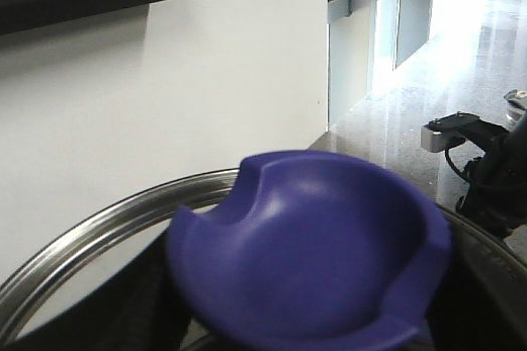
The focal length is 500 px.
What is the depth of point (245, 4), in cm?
58.4
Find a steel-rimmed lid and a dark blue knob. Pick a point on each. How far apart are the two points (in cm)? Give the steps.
Steel-rimmed lid: at (86, 238), depth ≈ 16.9 cm
Dark blue knob: at (309, 257), depth ≈ 10.5 cm
Offset across the image ≈ 7.6 cm
Depth offset = 16.9 − 10.5 = 6.4 cm
Straight-line distance = √(offset across the image² + depth offset²) = √(7.6² + 6.4²) = 9.9 cm
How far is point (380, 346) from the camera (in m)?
0.08
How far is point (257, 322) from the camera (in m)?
0.09
